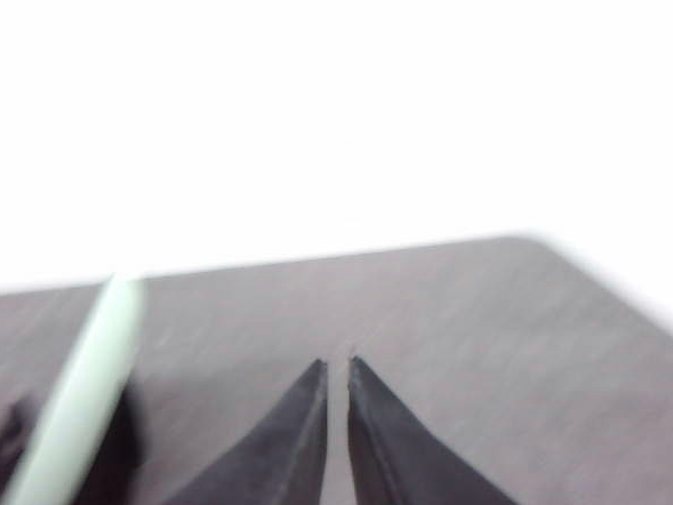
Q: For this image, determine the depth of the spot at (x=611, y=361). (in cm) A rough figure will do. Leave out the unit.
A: 50
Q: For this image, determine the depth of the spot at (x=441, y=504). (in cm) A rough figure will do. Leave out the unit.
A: 7
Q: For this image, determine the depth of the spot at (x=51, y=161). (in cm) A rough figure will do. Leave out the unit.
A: 67
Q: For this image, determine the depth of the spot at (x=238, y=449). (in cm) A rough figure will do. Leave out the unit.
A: 8
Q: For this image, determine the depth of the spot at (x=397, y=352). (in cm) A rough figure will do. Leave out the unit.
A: 53
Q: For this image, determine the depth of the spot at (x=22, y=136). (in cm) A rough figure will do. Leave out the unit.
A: 65
